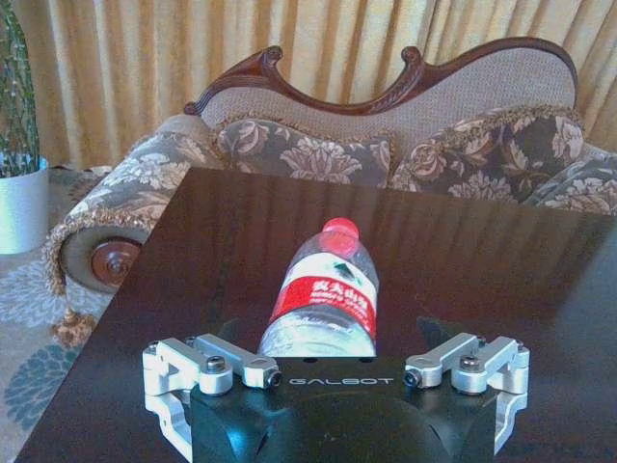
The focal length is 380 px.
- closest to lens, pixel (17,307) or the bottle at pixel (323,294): the bottle at pixel (323,294)
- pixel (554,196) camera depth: 1.25 meters
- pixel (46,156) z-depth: 2.10 meters
